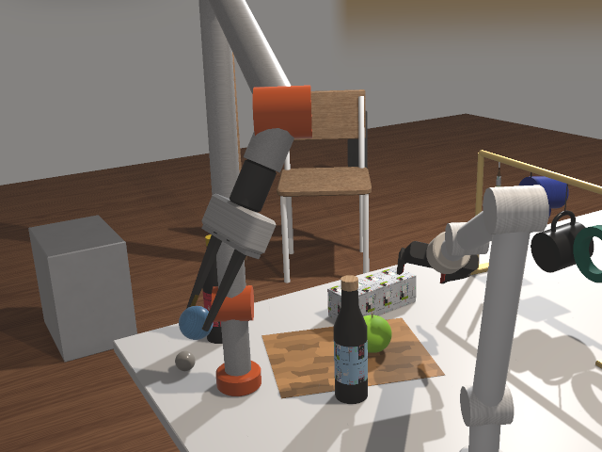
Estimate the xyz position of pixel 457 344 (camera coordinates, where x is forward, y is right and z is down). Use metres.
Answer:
(1.452, 0.324, 0.244)

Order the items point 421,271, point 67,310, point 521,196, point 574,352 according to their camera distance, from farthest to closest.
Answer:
point 67,310 > point 421,271 > point 574,352 > point 521,196

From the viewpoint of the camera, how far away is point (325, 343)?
58.04 inches

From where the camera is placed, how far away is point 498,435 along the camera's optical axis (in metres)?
1.02

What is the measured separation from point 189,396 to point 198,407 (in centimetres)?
4.1

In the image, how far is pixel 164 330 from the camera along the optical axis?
61.48 inches

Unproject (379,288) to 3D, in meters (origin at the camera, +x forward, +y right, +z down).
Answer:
(1.568, 0.176, 0.140)

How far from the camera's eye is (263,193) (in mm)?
864

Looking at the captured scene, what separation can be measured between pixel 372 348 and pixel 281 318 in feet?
0.89

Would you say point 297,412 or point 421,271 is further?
point 421,271

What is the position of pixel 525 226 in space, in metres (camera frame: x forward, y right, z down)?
(0.837, 0.268, 0.001)

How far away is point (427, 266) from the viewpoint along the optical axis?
4.413 ft

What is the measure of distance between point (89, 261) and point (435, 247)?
173.5 centimetres

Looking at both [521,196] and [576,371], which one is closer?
[521,196]

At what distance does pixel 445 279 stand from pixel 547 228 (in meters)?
0.80

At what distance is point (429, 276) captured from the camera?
70.46 inches

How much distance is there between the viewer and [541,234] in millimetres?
1481

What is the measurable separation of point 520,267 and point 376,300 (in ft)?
2.33

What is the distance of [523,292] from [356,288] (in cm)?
64.4

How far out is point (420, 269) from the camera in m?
1.83

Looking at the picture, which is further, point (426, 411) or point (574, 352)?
point (574, 352)

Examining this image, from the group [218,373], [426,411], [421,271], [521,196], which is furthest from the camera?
[421,271]

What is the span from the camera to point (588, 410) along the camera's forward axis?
121.5 centimetres
